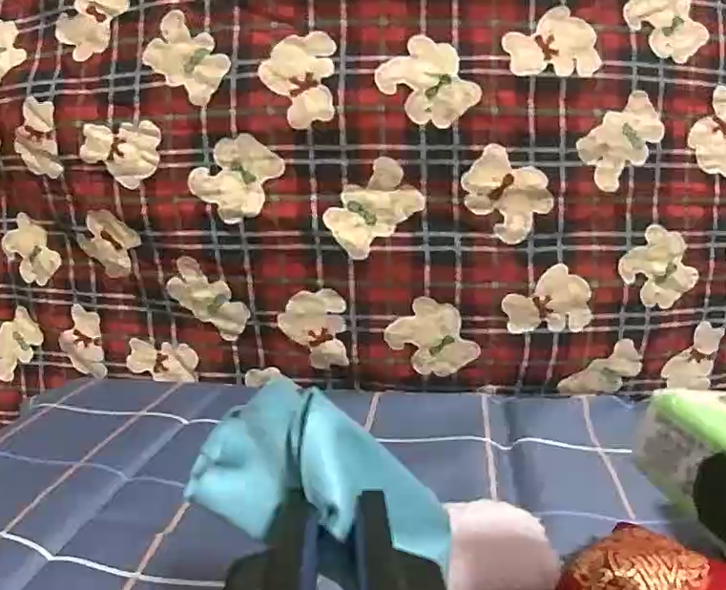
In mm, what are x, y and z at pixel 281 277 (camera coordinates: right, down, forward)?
(-65, -14, 464)

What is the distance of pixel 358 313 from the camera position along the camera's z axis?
1.538 ft

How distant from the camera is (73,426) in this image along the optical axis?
404 millimetres

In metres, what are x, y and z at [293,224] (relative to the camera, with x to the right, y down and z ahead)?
(-0.053, -0.055, 0.448)

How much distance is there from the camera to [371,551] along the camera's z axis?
0.091 metres

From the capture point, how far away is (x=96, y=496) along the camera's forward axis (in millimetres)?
307

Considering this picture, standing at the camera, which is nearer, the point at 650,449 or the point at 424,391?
the point at 650,449

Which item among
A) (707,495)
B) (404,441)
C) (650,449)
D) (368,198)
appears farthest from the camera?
(368,198)

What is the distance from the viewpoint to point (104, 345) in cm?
52.3

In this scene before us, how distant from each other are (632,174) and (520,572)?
0.329 metres

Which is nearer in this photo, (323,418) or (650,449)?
(323,418)

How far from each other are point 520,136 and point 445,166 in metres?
0.062

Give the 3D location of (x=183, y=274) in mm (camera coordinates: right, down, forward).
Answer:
(-151, -19, 478)

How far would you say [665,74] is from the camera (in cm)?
39.7

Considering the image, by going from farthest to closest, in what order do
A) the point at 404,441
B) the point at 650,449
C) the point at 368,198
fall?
the point at 368,198, the point at 404,441, the point at 650,449

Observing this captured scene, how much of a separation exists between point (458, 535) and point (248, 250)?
0.293 meters

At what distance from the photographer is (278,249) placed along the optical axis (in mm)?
455

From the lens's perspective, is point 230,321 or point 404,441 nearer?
point 404,441

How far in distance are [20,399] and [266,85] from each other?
16.13 inches

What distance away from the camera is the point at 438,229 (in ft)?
1.462

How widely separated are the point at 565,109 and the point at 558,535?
0.990 ft

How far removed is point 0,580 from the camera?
0.220 metres

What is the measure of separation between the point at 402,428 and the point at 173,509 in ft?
0.596
